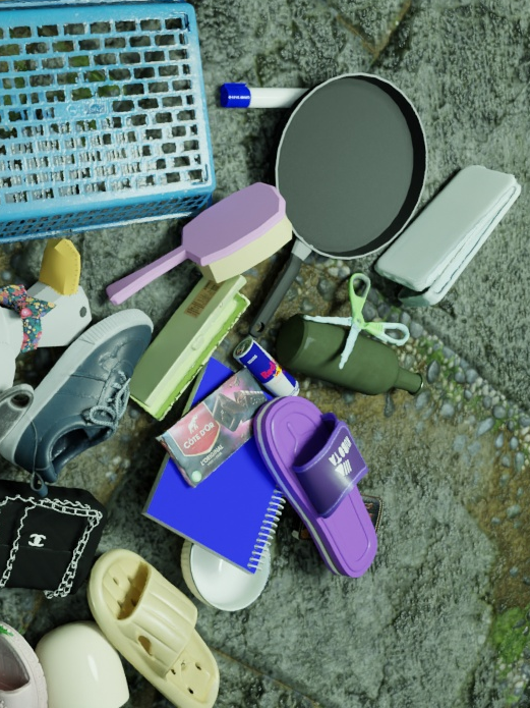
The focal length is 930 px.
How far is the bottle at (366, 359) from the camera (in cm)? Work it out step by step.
Edge pixels: (275, 338), (422, 384)
Real size parallel to the image plane ≈ 19.6 cm
Size in the image = √((422 - 275)² + (384 - 338)²) = 154 px
Distance from the camera = focal length × real size / size in the image = 930 × 19.6 / 154 = 118.4 cm
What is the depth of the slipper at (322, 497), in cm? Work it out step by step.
Edge pixels: (272, 399), (367, 571)
Real size parallel to the image plane ≈ 24.2 cm
Size in the image = √((367 - 272)² + (571 - 399)²) = 196 px
Distance from the camera = focal length × real size / size in the image = 930 × 24.2 / 196 = 114.8 cm
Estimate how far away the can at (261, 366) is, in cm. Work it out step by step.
Edge pixels: (239, 341), (294, 395)
Real size parallel to the image plane ≈ 9.6 cm
Size in the image = √((294 - 239)² + (395 - 341)²) = 77 px
Distance from the camera = focal length × real size / size in the image = 930 × 9.6 / 77 = 115.9 cm
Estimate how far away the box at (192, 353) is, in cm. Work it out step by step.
Edge pixels: (243, 274), (140, 407)
Real size parallel to the image plane ≈ 19.8 cm
Size in the image = √((243 - 140)² + (407 - 274)²) = 168 px
Distance from the camera = focal length × real size / size in the image = 930 × 19.8 / 168 = 109.6 cm
